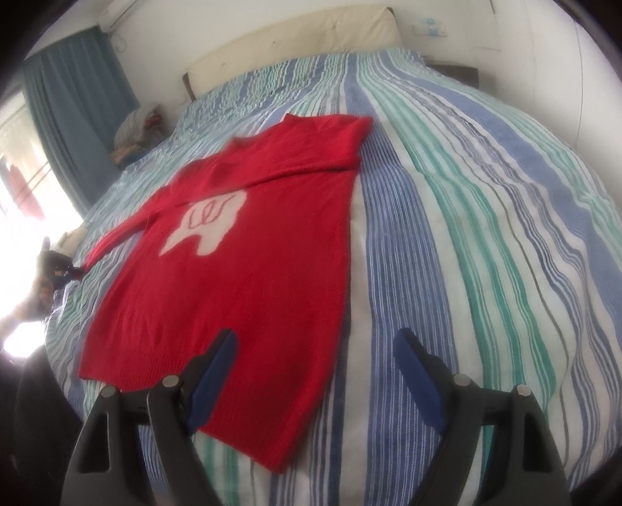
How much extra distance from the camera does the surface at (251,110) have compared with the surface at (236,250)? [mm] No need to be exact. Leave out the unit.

624

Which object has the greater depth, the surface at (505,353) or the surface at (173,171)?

surface at (173,171)

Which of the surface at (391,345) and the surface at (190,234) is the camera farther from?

surface at (190,234)

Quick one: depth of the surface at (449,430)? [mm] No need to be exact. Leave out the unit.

46

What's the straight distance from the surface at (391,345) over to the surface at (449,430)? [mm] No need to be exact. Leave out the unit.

78

